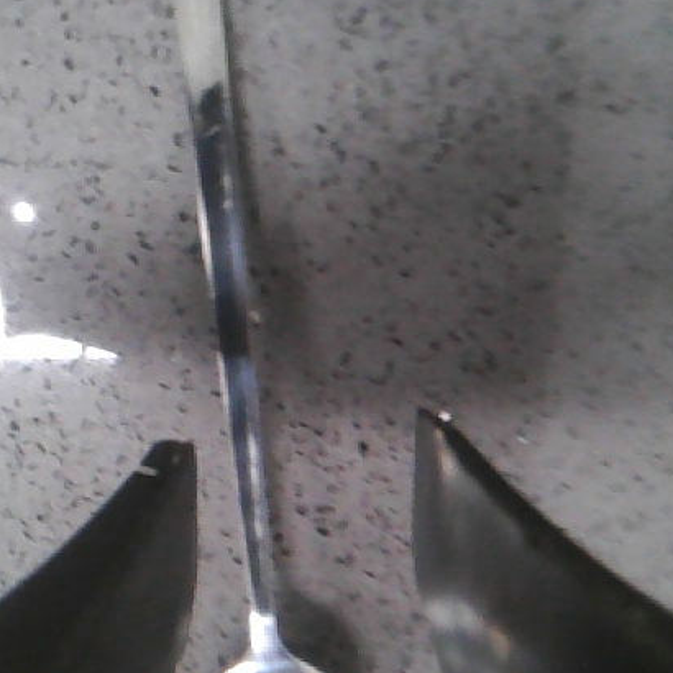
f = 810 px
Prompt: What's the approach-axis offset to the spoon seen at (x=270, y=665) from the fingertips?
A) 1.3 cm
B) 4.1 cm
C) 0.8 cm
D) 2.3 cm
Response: B

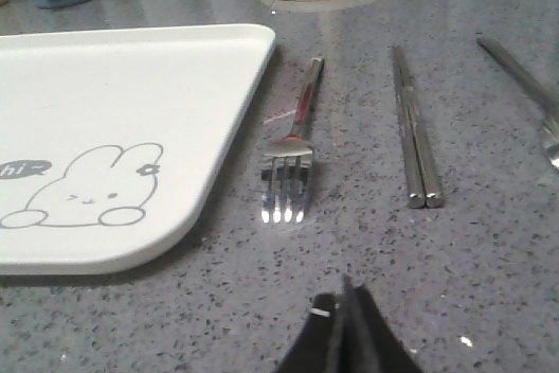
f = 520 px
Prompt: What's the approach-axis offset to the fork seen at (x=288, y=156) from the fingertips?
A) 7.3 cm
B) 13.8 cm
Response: B

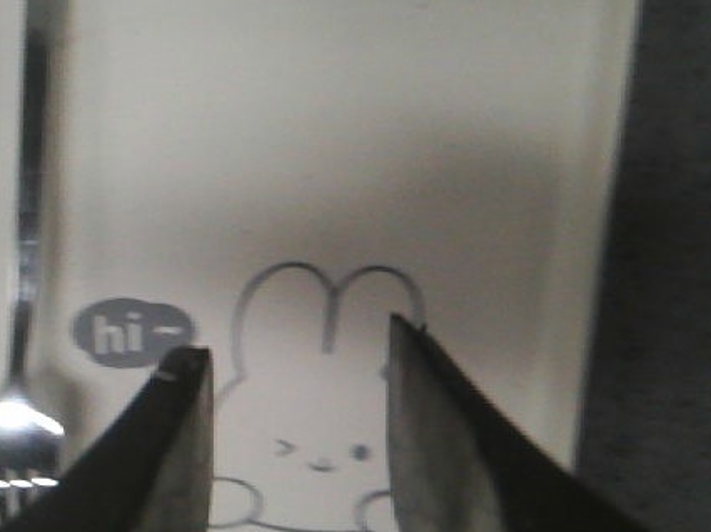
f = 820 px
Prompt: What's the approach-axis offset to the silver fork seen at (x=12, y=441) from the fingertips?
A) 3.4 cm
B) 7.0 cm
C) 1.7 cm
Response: B

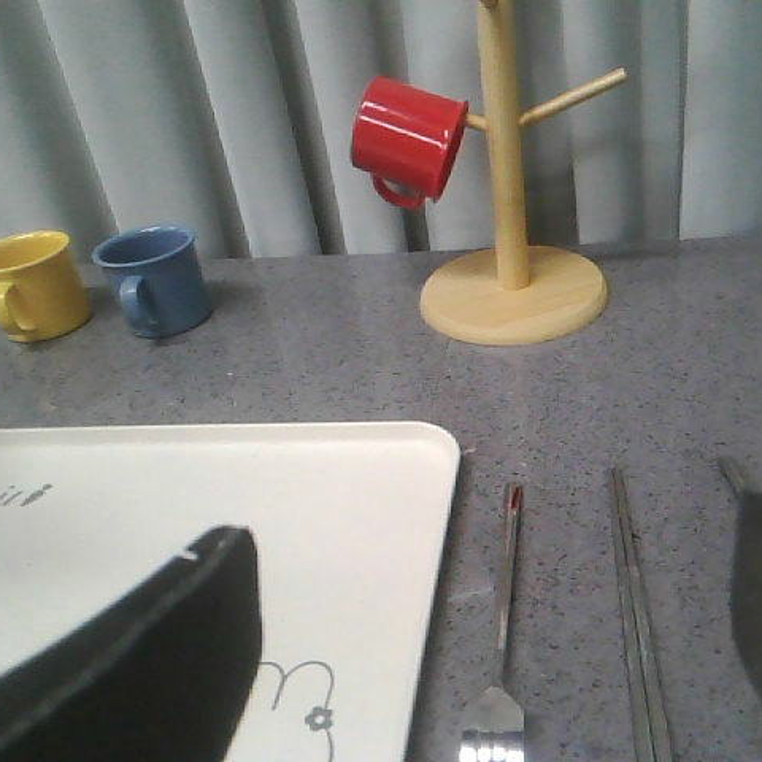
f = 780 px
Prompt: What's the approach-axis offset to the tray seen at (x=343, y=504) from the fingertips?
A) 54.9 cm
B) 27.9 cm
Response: B

